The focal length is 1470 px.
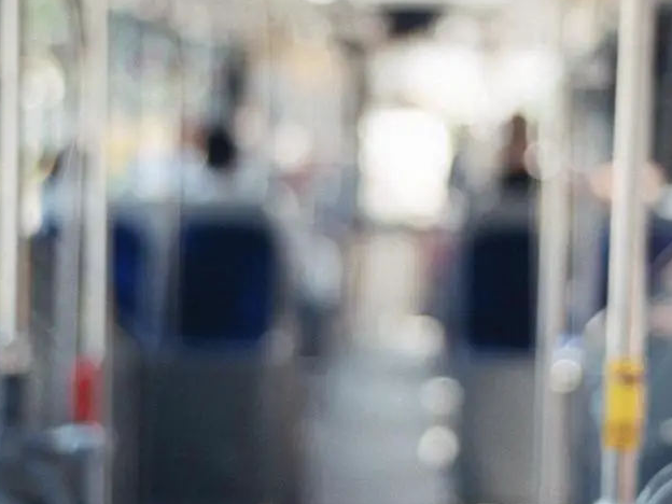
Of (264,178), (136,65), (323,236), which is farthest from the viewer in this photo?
(323,236)

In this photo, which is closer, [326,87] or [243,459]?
[243,459]

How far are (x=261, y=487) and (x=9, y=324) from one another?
2.93 metres

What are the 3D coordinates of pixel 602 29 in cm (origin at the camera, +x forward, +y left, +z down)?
(534, -98, -82)

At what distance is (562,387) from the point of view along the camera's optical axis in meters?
4.03

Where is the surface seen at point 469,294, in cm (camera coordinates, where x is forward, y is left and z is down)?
(577, -52, 17)

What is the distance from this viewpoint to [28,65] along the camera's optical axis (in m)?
3.29

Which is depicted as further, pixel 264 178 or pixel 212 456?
pixel 264 178

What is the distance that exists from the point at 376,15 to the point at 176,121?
15.8 feet

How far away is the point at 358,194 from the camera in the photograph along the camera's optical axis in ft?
42.4

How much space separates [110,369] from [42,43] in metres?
1.69

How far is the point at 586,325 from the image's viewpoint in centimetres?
543

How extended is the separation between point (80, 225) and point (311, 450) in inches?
185

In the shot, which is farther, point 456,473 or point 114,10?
point 114,10

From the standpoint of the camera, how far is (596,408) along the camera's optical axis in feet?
16.1

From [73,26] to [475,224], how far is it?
2355 mm

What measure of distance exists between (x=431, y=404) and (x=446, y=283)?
93 centimetres

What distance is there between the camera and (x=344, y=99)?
13.6 m

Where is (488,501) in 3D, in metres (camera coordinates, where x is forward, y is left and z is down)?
(5.52, -0.57, 0.93)

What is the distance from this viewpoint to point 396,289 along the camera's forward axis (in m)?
13.6

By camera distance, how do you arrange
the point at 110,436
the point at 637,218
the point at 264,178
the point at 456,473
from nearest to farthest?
the point at 637,218 < the point at 110,436 < the point at 456,473 < the point at 264,178

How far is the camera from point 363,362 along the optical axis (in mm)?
11547

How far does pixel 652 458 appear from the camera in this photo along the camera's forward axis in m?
3.95
